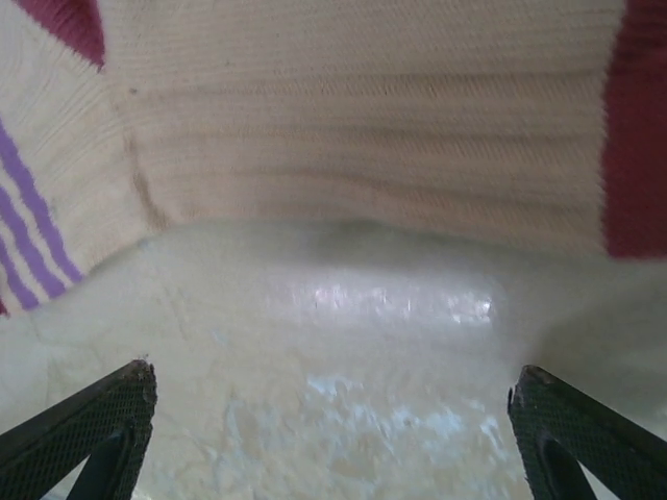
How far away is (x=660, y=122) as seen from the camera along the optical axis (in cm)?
7.2

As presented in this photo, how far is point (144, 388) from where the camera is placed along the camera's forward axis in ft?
0.29

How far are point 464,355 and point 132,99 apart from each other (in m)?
0.12

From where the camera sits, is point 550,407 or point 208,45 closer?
point 550,407

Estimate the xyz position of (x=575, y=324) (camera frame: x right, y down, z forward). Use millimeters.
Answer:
(55, 17, 91)

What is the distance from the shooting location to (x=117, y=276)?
0.533 ft

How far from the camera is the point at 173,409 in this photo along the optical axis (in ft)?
0.58

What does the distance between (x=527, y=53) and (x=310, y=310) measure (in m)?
0.09

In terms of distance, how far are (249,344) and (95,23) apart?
11.2 cm

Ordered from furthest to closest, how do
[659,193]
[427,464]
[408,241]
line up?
[427,464]
[408,241]
[659,193]

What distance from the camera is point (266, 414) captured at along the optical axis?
0.15 meters

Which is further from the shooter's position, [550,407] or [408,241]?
[408,241]

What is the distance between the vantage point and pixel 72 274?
0.18 metres

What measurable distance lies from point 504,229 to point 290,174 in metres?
0.06

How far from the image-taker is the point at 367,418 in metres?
0.13

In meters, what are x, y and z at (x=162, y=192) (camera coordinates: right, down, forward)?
(-0.056, -0.018, 0.136)

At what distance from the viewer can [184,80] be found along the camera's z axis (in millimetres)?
117

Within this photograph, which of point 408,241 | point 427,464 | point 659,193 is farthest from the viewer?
point 427,464

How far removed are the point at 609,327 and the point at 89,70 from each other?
0.16 m

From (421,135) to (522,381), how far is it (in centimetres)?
5.9

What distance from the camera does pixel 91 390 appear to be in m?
0.08

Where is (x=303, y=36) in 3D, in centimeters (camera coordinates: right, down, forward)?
(-0.7, -5.0, 9.7)

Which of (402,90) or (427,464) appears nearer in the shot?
(402,90)
